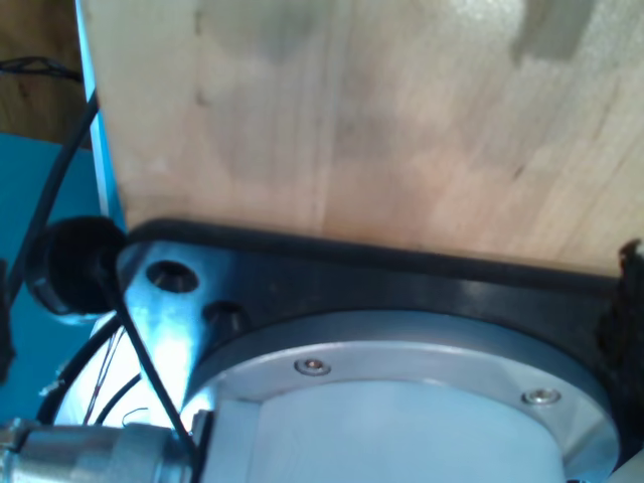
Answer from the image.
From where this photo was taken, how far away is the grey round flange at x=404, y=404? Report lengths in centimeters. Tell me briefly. 13.6 cm, roughly.
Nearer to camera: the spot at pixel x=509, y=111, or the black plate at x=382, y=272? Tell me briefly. It looks like the spot at pixel x=509, y=111 is nearer.
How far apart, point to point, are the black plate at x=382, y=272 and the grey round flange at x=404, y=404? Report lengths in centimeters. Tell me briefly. Estimated: 3.0 cm.
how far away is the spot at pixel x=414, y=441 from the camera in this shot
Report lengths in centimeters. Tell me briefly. The spot at pixel x=414, y=441 sits about 13.0 cm away.
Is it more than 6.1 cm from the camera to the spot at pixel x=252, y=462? yes
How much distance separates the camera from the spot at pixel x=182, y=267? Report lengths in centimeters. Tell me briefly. I'd estimate 14.0 cm.
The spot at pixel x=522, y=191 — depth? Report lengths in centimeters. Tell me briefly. Looks like 12.0 cm.
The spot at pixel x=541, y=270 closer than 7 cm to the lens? no
